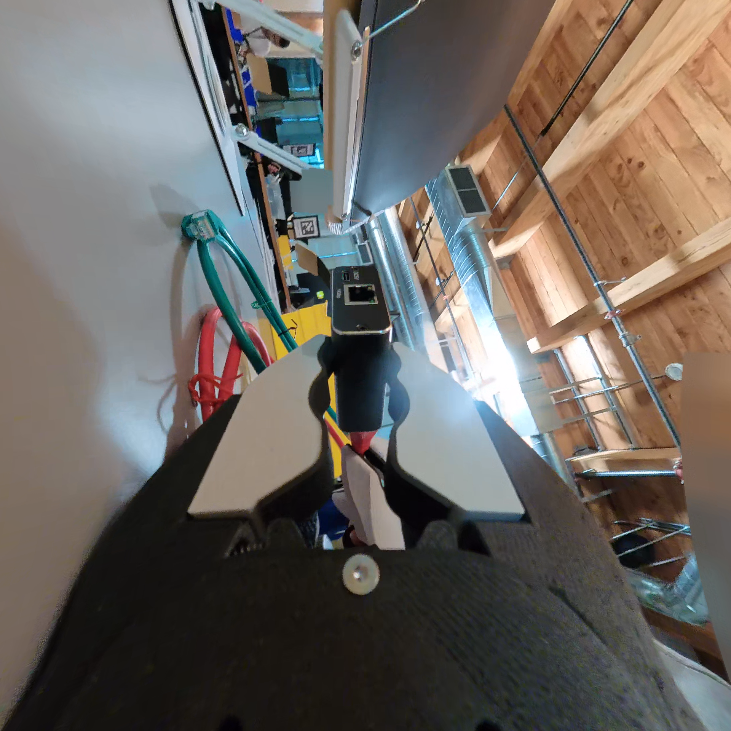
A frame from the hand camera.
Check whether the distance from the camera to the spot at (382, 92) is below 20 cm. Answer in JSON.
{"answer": false}

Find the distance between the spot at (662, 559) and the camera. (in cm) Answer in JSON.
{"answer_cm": 262.7}

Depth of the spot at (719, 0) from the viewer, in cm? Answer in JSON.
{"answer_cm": 166.9}

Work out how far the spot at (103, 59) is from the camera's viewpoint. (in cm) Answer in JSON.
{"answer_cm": 10.7}

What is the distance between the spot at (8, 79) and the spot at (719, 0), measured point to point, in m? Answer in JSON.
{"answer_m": 3.206}

